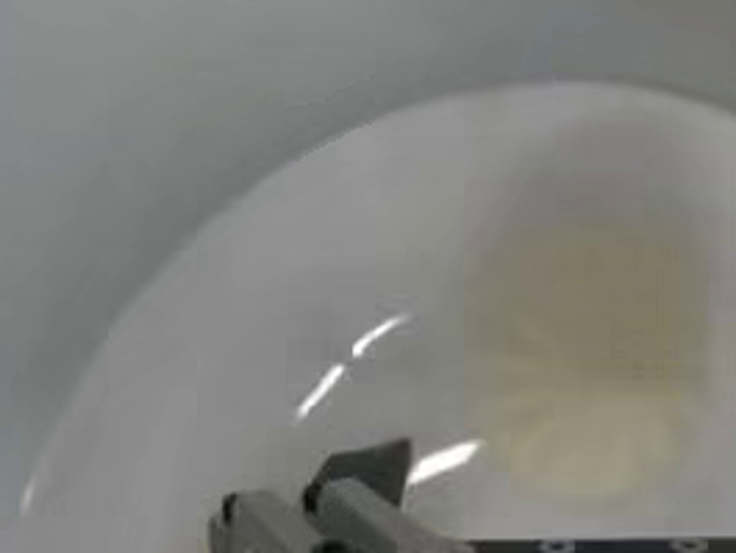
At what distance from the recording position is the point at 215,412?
27.1 cm

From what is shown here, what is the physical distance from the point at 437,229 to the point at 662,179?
71 millimetres

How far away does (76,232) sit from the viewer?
10.88 inches

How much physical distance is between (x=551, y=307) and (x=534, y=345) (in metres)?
0.013

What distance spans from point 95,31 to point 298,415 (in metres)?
0.122

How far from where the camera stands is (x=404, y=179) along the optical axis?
10.37 inches

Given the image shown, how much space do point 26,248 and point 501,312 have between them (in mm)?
134

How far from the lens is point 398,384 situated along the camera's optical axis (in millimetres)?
279

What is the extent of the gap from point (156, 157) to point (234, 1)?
50mm

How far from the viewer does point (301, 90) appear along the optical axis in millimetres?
278

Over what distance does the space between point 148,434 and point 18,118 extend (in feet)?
0.308

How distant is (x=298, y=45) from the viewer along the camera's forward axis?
0.908 feet

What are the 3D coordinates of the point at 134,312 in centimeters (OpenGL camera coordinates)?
(-5.9, -0.9, -25.7)

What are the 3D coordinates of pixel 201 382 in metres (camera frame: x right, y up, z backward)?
(-0.044, -0.029, -0.267)

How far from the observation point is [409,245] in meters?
0.271

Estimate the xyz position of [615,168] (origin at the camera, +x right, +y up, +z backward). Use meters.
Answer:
(0.075, 0.033, -0.269)

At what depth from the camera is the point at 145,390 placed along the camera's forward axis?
0.264 metres

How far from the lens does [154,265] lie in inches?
10.94
